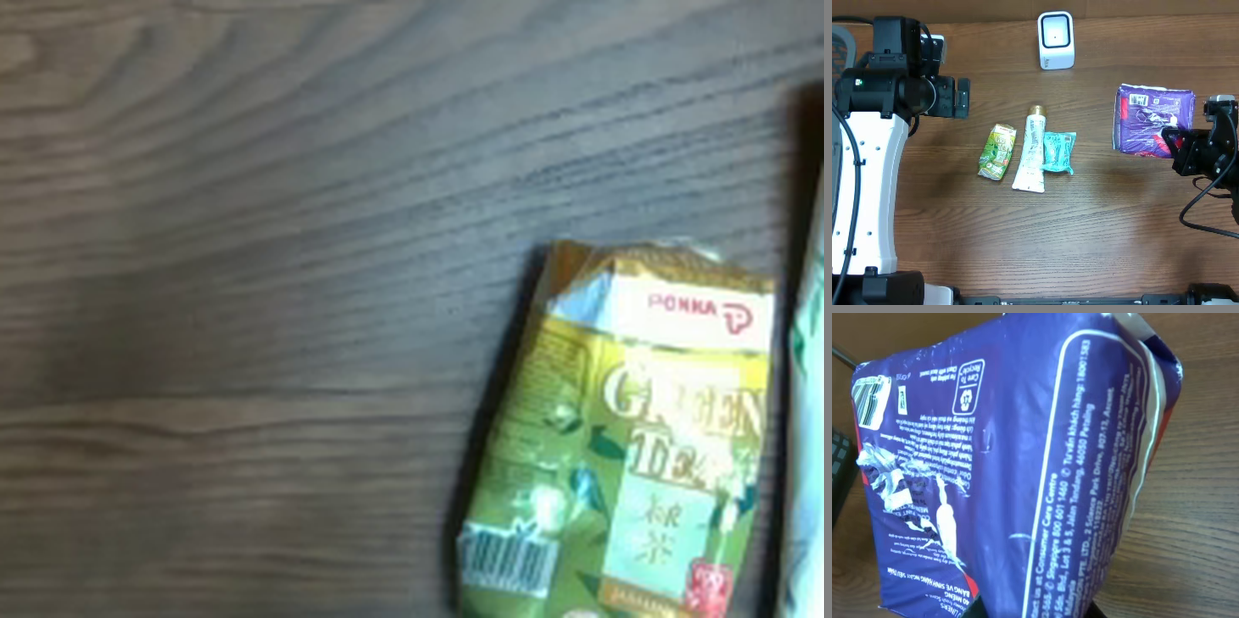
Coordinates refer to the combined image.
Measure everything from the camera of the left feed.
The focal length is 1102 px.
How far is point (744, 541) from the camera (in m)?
0.308
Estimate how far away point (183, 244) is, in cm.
35.9
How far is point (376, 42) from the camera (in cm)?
35.9
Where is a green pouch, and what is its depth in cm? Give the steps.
Position in the image: (623, 484)
Endpoints: (483, 429), (753, 515)
Size in the image = sqrt((753 - 483)^2 + (515 - 429)^2) = 283 px
Physical size ≈ 7.8 cm
Depth = focal length * physical size / size in the image = 1102 * 7.8 / 283 = 30.4 cm
